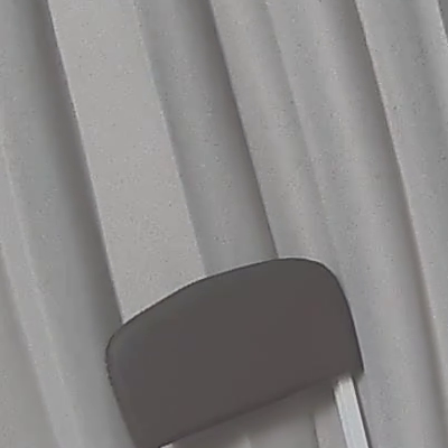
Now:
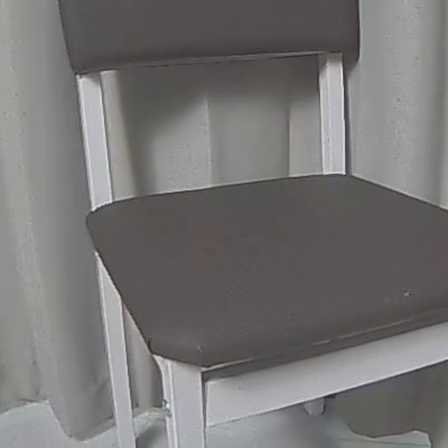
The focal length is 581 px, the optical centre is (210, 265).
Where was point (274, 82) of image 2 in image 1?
[299, 406]
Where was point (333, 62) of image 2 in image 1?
[343, 380]
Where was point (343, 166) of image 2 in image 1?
out of view
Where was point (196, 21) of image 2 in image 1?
[230, 389]
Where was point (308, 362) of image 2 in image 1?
out of view
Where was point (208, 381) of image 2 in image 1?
out of view
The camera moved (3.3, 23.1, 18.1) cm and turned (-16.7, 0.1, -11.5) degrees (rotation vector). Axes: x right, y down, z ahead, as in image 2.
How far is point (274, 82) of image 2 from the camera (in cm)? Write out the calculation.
In image 1: (299, 406)
Lens distortion: too large to triangulate
Estimated depth ≈ 79.8 cm
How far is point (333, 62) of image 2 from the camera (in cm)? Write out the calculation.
In image 1: (343, 380)
Lens distortion: too large to triangulate
Estimated depth ≈ 78.2 cm
